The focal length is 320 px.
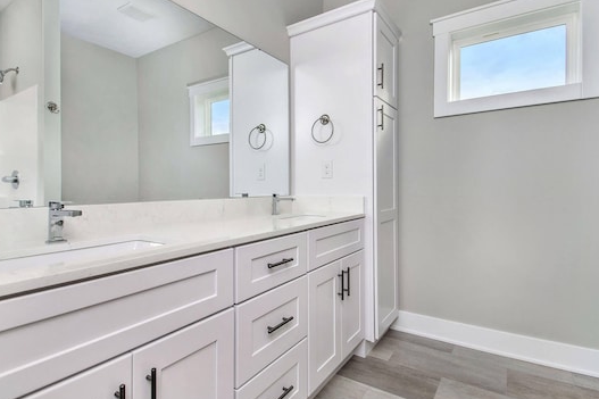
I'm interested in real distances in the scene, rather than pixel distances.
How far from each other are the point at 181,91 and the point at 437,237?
1.86 metres

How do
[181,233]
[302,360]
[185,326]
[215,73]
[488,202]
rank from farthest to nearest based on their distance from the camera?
[488,202]
[215,73]
[302,360]
[181,233]
[185,326]

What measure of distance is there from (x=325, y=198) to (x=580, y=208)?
1.45 m

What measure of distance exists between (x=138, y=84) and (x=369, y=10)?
140 cm

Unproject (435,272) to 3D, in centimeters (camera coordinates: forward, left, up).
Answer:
(224, -95, -50)

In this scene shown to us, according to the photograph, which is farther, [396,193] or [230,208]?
[396,193]

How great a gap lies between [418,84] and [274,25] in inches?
43.0

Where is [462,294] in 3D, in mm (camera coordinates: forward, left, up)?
(2164, -1083, -632)

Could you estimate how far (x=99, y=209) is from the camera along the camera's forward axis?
4.07 ft

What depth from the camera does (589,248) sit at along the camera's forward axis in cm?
181

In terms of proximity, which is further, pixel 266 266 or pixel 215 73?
pixel 215 73

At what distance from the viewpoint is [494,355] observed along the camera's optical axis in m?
2.04

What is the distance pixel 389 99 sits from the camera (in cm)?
213

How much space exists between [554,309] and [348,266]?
126 centimetres

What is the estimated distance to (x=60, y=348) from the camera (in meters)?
0.66

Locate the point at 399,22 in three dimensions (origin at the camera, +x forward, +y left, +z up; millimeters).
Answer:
(2281, -735, 1307)

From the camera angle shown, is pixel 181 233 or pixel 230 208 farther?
pixel 230 208

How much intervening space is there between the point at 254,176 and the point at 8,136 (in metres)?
1.21

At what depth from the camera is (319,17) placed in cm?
205

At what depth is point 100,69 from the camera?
124cm

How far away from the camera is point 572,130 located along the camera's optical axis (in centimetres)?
181

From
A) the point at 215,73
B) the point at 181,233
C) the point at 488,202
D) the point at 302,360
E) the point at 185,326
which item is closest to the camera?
the point at 185,326

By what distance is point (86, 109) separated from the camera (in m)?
1.20
